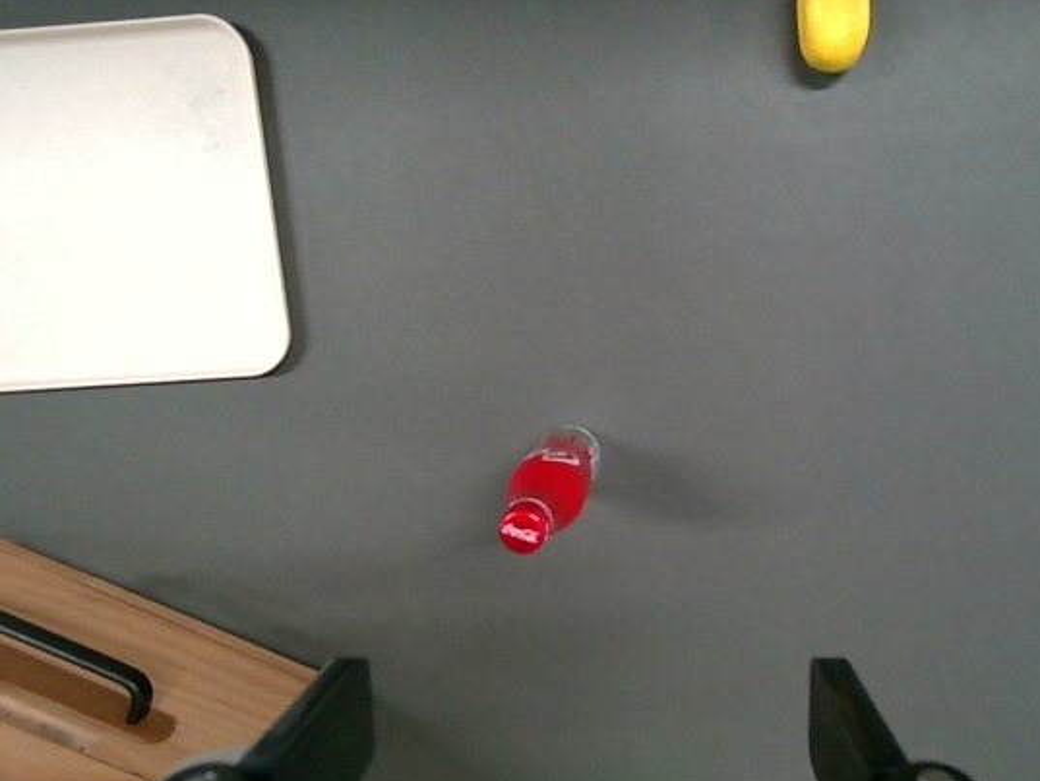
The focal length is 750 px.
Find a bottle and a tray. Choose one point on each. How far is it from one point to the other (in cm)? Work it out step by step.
Bottle: pixel (545, 493), depth ≈ 46.5 cm
Tray: pixel (126, 206), depth ≈ 57.6 cm
Offset in the image plane ≈ 40.0 cm
Depth offset = 57.6 - 46.5 = 11.1 cm
Straight-line distance = √(offset in the image plane² + depth offset²) = √(40.0² + 11.1²) = 41.5 cm
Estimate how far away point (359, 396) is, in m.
0.599
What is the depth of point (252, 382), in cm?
59.9
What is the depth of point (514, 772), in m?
0.651
